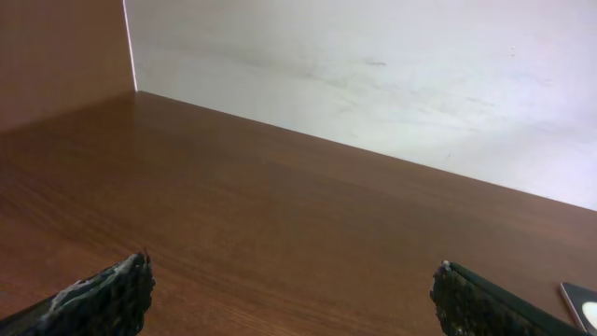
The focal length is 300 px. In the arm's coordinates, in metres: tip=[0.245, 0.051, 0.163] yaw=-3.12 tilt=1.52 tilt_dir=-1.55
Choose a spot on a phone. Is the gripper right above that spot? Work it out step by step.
Phone: pixel (579, 297)
Spot straight below the gripper: below the image
Error right in the image: about 0.356 m
Error up in the image: about 0.167 m
Image right, in the arm's axes = (cos(yaw), sin(yaw)) = (cos(-3.12), sin(-3.12)) = (-1.000, -0.022)
Image up, in the arm's axes = (-sin(yaw), cos(yaw)) = (0.022, -1.000)
Move = error right * image right + error up * image up = 0.356 * (-1.000, -0.022) + 0.167 * (0.022, -1.000) = (-0.352, -0.175) m
Goal = tip + move = (0.245, 0.051) + (-0.352, -0.175) = (-0.107, -0.124) m
Distance to move = sqrt((-0.352)^2 + (-0.175)^2) = 0.393 m
Lined up (within 0.02 m)? 0.393 >= 0.02, so no
